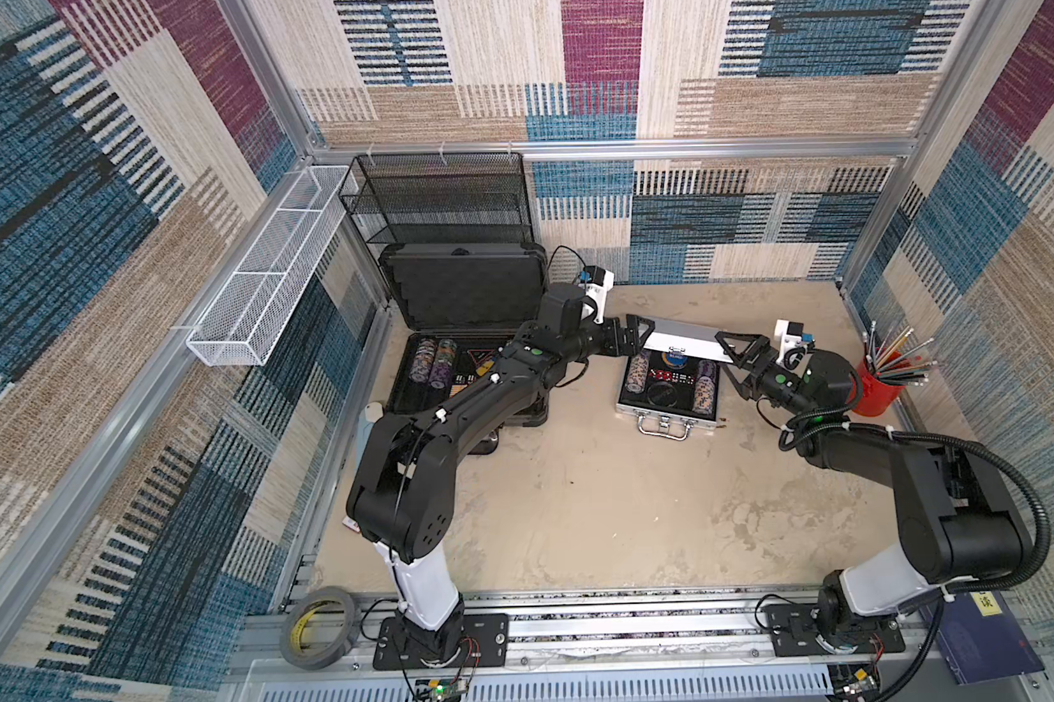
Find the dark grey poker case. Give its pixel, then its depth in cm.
(452, 305), 102.3 cm
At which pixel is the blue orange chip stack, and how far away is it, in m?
(419, 372), 1.022 m
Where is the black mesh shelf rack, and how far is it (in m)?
(412, 197), 1.055 m
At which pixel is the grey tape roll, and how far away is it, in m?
(344, 597), 0.771 m
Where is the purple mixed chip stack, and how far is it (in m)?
(440, 372), 1.021 m
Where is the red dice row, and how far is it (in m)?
(655, 373), 1.041 m
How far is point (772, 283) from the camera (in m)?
1.251
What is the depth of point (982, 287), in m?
0.827
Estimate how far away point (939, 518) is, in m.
0.466
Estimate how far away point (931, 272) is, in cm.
95.6
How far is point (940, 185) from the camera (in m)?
0.924
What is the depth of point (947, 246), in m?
0.909
